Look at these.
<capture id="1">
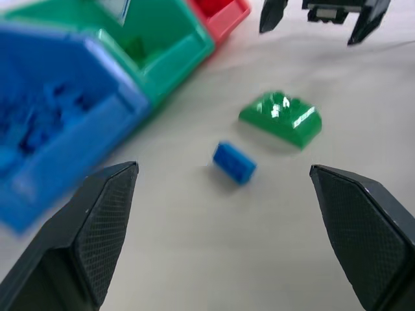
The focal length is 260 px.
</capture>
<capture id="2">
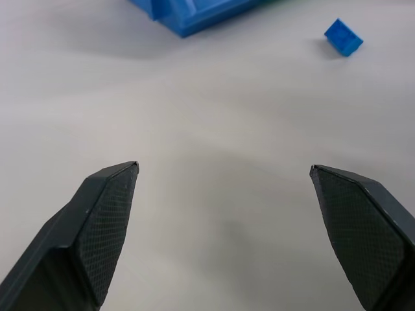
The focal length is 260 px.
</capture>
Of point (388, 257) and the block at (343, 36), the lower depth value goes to point (388, 257).
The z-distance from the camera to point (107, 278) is 7.0 centimetres.
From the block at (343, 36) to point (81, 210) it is 23.4 centimetres.
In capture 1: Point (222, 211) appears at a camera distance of 16.2 centimetres.
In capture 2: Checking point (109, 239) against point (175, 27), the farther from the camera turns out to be point (175, 27).
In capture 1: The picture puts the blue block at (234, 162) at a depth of 17.4 centimetres.
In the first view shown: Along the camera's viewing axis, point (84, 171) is 16.0 centimetres out.
